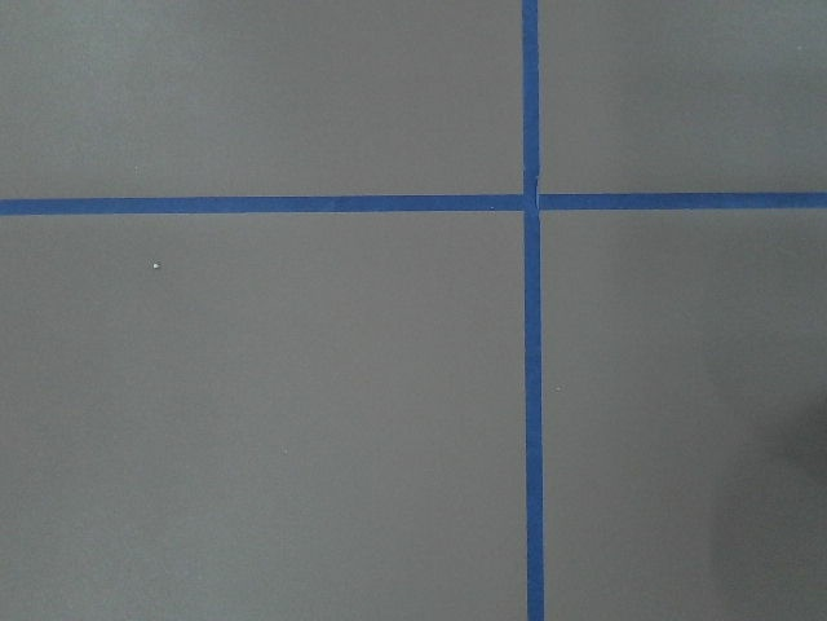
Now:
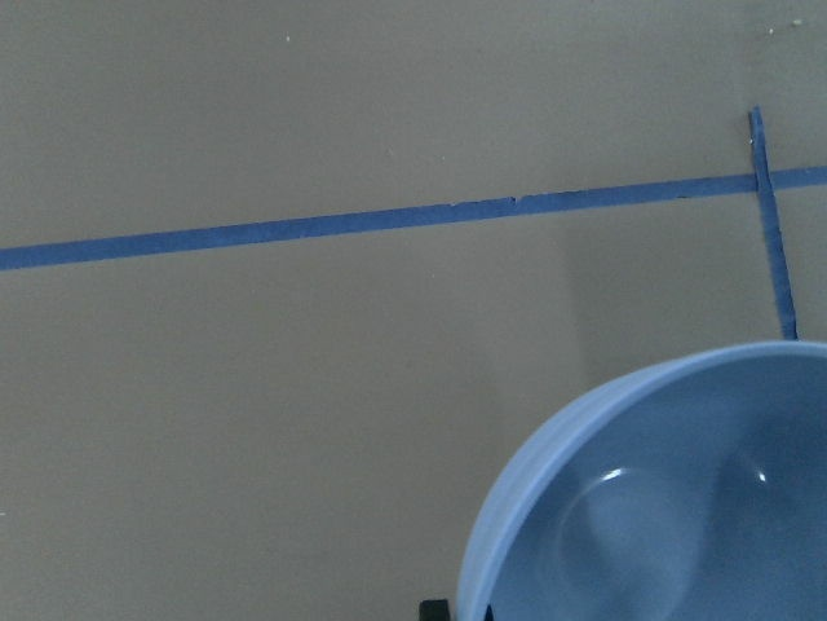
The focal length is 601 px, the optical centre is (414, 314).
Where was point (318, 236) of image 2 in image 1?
[807, 207]
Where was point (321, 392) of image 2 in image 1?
[797, 331]
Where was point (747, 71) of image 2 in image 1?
out of view
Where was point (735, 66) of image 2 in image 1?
out of view
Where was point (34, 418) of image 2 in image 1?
[578, 323]
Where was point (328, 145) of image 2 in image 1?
[823, 134]
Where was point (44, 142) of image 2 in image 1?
[602, 113]
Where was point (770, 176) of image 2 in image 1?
out of view
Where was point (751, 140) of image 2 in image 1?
out of view
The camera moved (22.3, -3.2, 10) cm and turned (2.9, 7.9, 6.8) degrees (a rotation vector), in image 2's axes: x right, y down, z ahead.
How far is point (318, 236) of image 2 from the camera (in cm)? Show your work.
In image 1: (807, 207)
Lens distortion: small
With the camera's turn undone = (807, 207) rotated by (-2.9, -7.9, -6.8) degrees = (683, 207)
Parallax in x = 683 - 318 = 365 px
Pixels from centre = 683 - 414 = 269 px
Depth = (focal length * move right - pixels from centre * move ahead) / parallax = (601 * 22.3 - 269 * 10) / 365 = (13402.3 - 2690) / 365 = 10712.3 / 365 = 29.3 cm
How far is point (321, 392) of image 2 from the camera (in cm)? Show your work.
In image 1: (797, 331)
Lens distortion: small
With the camera's turn undone = (797, 331) rotated by (-2.9, -7.9, -6.8) degrees = (691, 322)
Parallax in x = 691 - 321 = 370 px
Pixels from centre = 691 - 414 = 277 px
Depth = (focal length * move right - pixels from centre * move ahead) / parallax = (601 * 22.3 - 277 * 10) / 370 = (13402.3 - 2770) / 370 = 10632.3 / 370 = 28.7 cm
